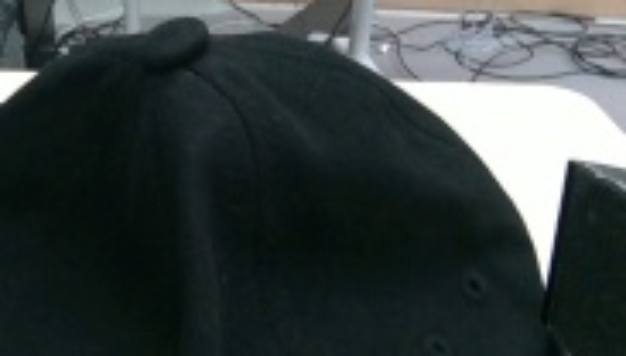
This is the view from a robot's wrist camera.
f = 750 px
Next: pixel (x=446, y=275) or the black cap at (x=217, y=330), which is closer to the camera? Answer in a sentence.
The nearer one is the black cap at (x=217, y=330).
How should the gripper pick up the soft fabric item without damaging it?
Pinch the fabric gently.
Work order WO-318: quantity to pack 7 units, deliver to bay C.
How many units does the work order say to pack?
The work order says to pack 7 units.
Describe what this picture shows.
A dark cap fills most of the view in front of a white table, with a dark boxy object at the right and loose cables in the background.
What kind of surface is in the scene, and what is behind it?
There is a white tabletop with rounded corners, and tangled dark cables lie on the floor beyond it.
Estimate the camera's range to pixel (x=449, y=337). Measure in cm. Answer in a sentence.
Its depth is about 19.3 cm.
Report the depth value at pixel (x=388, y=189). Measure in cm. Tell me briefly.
Around 18.5 cm.
